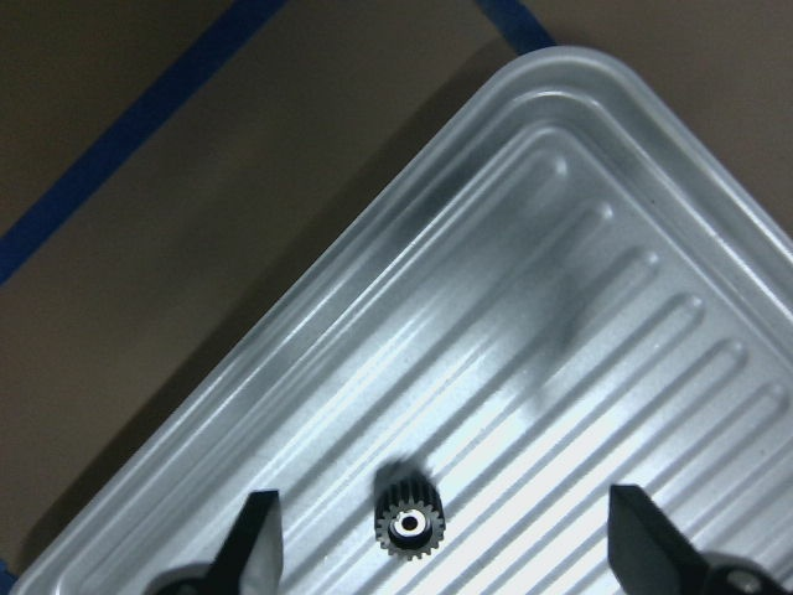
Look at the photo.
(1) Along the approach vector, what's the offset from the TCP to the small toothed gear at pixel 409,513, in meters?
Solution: Around 0.014 m forward.
